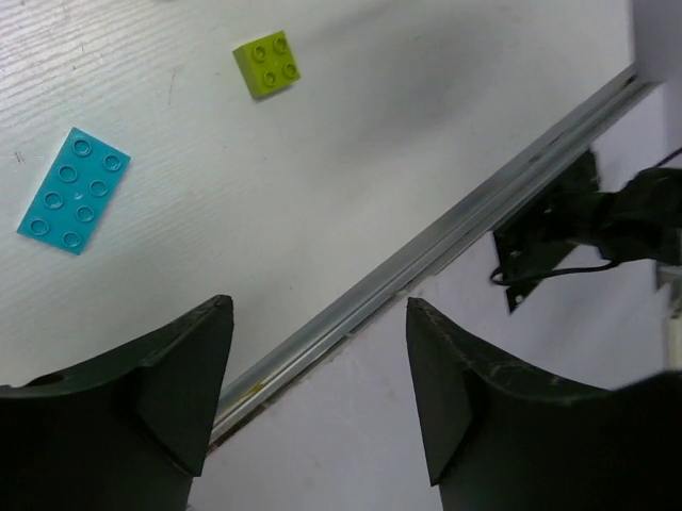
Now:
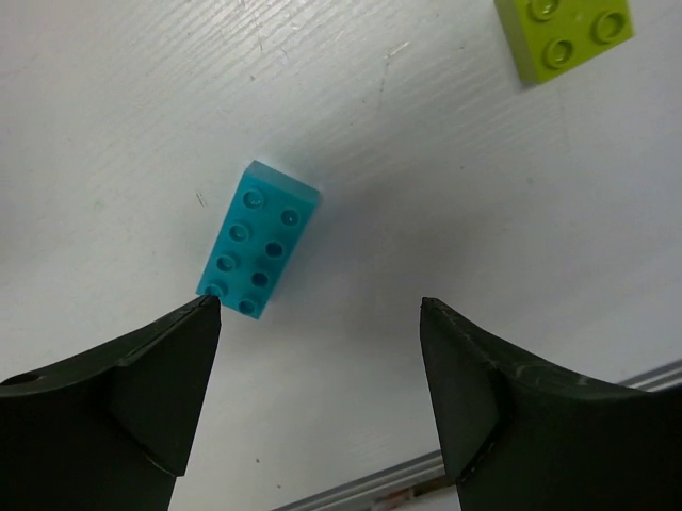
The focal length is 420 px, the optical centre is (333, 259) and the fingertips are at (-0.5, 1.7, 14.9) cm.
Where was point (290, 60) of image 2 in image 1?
[105, 61]
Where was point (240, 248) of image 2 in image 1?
[66, 188]
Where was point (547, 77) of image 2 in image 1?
[265, 91]
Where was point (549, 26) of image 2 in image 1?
[263, 64]
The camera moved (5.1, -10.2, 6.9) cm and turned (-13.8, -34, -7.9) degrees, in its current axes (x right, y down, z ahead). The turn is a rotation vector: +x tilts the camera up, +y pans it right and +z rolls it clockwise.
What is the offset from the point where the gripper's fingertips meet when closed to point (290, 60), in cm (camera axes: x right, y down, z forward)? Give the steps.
In image 1: (105, 61)
Lens distortion: small
Without the rotation = (105, 61) rotated by (13.8, 34, 7.9) degrees = (398, -64)
Disparity in y = -64 - 60 = -124 px
Pixels from centre = -64 - 259 = -323 px
Depth = (focal length * move down - pixels from centre * move ahead) / disparity = (420 * (-10.2) - (-323) * 6.9) / (-124) = (-4284 - (-2228.7)) / (-124) = -2055.3 / (-124) = 16.6 cm
Right of the camera = (x - centre x) * depth / focal length = (290 - 333) * 16.6 / 420 = -1.7 cm
Down from the camera = (y - centre y) * depth / focal length = (60 - 259) * 16.6 / 420 = -7.9 cm
Offset = (right, down, depth) - fingertips = (-1.7, -7.9, 16.6) - (-0.5, 1.7, 14.9) = (-1.2, -9.6, 1.7) cm
Would the fingertips close on that exact spot? no
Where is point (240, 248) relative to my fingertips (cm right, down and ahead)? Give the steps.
In image 1: (66, 188)
Lens distortion: small
Without the rotation = (66, 188) rotated by (13.8, 34, 7.9) degrees = (354, 78)
Disparity in y = 78 - 248 = -170 px
Pixels from centre = 78 - 259 = -181 px
Depth = (focal length * move down - pixels from centre * move ahead) / disparity = (420 * (-10.2) - (-181) * 6.9) / (-170) = (-4284 - (-1248.9)) / (-170) = -3035.1 / (-170) = 17.9 cm
Right of the camera = (x - centre x) * depth / focal length = (240 - 333) * 17.9 / 420 = -4.0 cm
Down from the camera = (y - centre y) * depth / focal length = (248 - 259) * 17.9 / 420 = -0.5 cm
Offset = (right, down, depth) - fingertips = (-4.0, -0.5, 17.9) - (-0.5, 1.7, 14.9) = (-3.5, -2.2, 3.0) cm
Would the fingertips close on that exact spot? no
